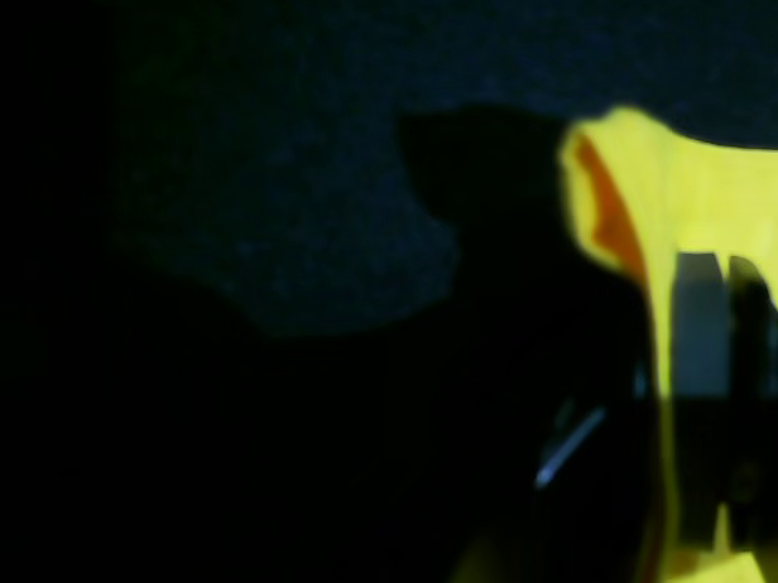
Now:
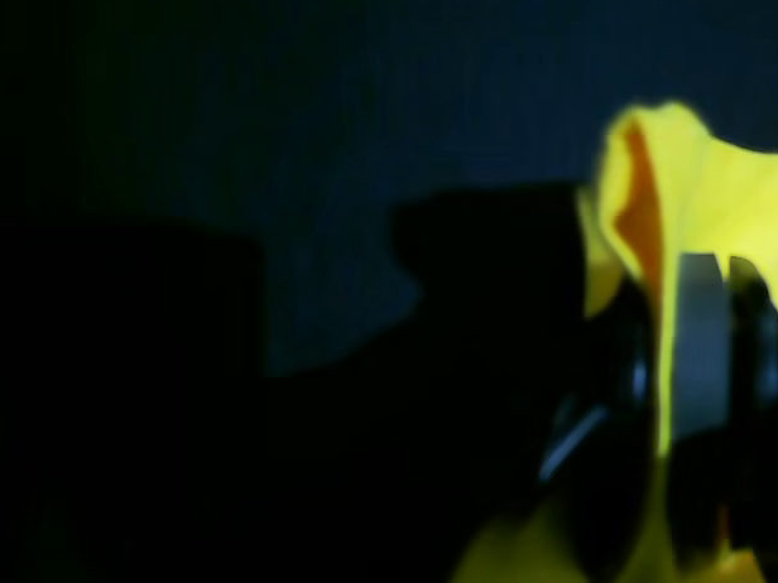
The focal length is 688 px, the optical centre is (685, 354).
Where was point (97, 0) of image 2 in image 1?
out of view
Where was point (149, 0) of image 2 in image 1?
out of view
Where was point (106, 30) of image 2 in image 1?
out of view
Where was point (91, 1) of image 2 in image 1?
out of view
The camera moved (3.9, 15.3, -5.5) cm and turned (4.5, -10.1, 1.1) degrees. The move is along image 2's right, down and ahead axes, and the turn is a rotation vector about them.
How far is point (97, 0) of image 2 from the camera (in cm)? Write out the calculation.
In image 1: out of view, so can't triangulate
Estimated depth ≈ 13.7 cm
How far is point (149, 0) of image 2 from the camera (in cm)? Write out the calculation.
In image 1: out of view, so can't triangulate
Estimated depth ≈ 14.0 cm
